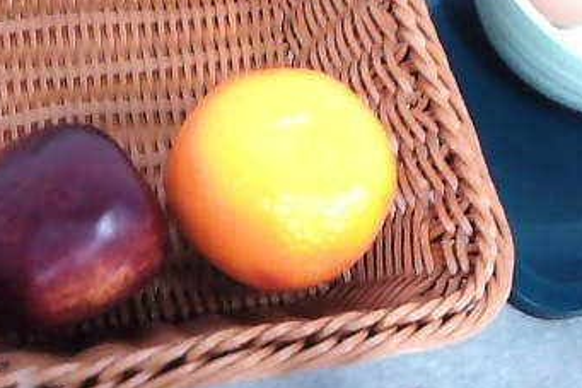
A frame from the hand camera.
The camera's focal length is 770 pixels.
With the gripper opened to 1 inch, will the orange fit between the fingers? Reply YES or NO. NO.
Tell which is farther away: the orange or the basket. basket
